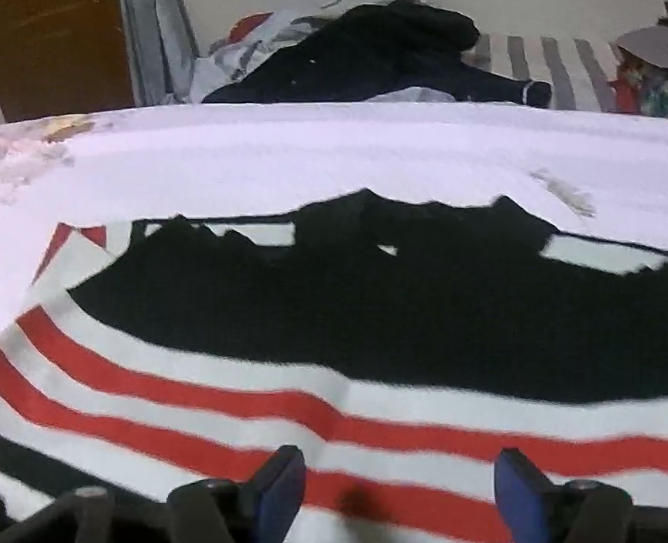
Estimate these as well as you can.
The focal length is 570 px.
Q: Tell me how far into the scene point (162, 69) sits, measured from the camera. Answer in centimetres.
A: 185.3 centimetres
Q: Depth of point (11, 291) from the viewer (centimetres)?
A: 37.5 centimetres
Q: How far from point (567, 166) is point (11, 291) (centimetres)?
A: 41.6 centimetres
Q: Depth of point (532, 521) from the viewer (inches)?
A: 3.7 inches
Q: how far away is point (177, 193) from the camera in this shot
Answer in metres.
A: 0.436 metres
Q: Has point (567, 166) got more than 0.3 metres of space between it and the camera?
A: Yes
